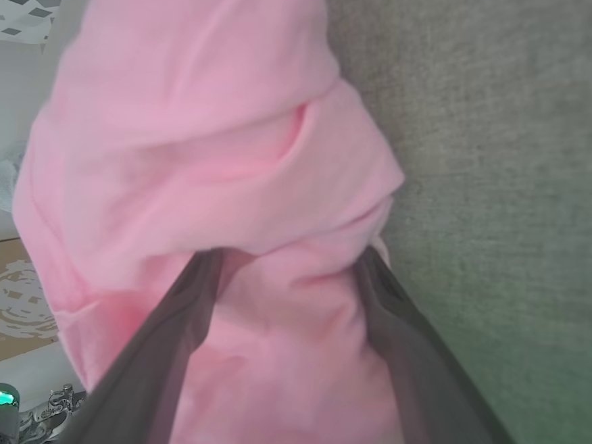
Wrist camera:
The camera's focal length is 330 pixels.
[request] which is deeper the spot at pixel (440,16) or the spot at pixel (76,340)
[reply] spot at pixel (76,340)
[request] I'd like the distance from the camera to the spot at pixel (531,327). I need it in millimetres. A rough figure will do.
[reply] 80
[request] Give an estimate of the distance between the spot at pixel (430,278) and the spot at pixel (531,327). I need it in millimetres. A rough figure will do.
[reply] 25
[request] What distance separates the spot at pixel (587,338) from the spot at pixel (440,16)? I need it in millimetres. A rough figure will do.
[reply] 80
[request] Is the spot at pixel (587,338) out past 100 mm from the camera?
[reply] no
[request] Please report the distance between the lens and the spot at pixel (551,351). I need it in millimetres. A rough figure will do.
[reply] 78
[request] Let me know the depth of the spot at pixel (372,220). I need it in millimetres. A rough figure will do.
[reply] 96
